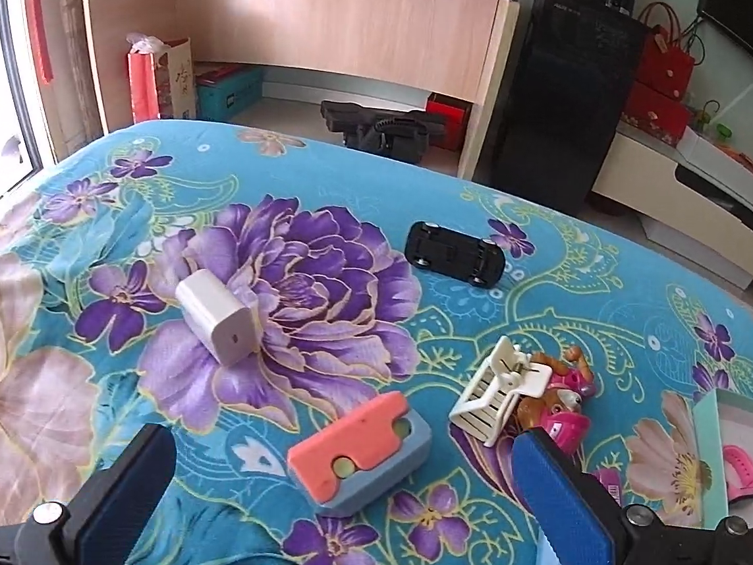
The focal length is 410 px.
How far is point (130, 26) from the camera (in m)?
1.01
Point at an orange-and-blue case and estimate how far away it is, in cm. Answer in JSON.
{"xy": [360, 454], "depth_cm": 18.1}
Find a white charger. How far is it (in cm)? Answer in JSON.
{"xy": [215, 319], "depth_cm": 20.5}
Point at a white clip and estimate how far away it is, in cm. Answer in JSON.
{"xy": [492, 391], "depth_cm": 19.7}
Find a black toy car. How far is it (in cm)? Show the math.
Position in the image: (456, 253)
Edge pixels: (405, 239), (503, 270)
Size in the image = sqrt((503 - 405)^2 + (270 - 239)^2) = 103 px
True size: about 7.6 cm
Depth = focal length * true size / size in the image = 410 * 7.6 / 103 = 30.3 cm
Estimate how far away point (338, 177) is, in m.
0.37
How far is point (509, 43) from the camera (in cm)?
67.9
